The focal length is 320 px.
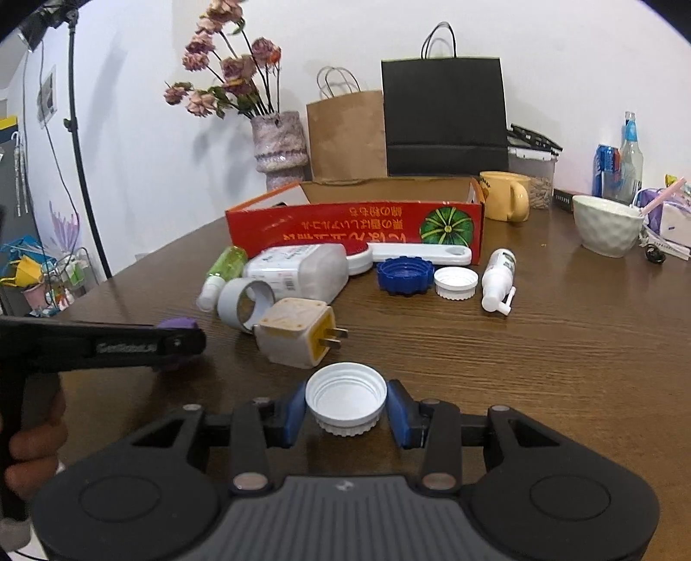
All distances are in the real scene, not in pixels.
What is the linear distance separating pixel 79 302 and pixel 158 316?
9.96 inches

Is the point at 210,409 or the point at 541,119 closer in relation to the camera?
the point at 210,409

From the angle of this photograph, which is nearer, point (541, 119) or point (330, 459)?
point (330, 459)

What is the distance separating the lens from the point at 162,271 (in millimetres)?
448

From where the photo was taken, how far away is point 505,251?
29.2 centimetres

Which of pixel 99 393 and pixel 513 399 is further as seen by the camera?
pixel 99 393

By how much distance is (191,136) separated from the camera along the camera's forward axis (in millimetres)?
848

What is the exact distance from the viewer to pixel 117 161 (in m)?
0.993

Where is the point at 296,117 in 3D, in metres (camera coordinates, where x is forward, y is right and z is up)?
(0.666, -0.122, 0.466)

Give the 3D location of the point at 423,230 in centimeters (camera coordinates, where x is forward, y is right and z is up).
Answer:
(32.9, 8.0, 8.6)

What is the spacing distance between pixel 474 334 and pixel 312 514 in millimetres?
207

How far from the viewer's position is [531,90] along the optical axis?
0.509m

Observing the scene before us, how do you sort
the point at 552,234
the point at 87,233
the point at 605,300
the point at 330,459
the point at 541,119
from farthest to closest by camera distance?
the point at 87,233, the point at 541,119, the point at 552,234, the point at 605,300, the point at 330,459

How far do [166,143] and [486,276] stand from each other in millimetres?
1133

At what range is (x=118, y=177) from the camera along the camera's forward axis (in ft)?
3.398

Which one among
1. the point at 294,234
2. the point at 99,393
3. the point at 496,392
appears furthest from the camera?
the point at 294,234

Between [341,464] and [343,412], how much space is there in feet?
0.107

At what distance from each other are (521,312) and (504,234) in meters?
0.224

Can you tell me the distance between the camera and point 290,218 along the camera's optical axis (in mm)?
361

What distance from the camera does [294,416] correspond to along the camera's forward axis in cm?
10.8

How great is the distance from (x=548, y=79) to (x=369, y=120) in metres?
0.445

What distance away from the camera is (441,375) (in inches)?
7.68

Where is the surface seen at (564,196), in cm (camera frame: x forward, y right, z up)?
(54.7, 46.9, 24.8)
